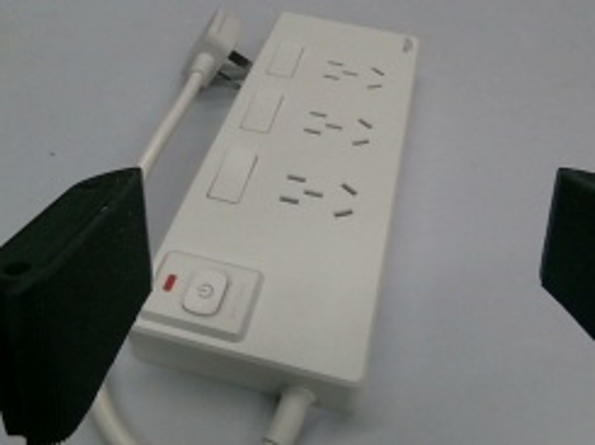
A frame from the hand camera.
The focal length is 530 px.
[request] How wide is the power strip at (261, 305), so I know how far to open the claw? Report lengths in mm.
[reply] ~82 millimeters
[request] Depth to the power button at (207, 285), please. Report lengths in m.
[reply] ~0.188 meters
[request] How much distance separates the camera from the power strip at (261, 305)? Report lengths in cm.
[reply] ~18.7 centimeters
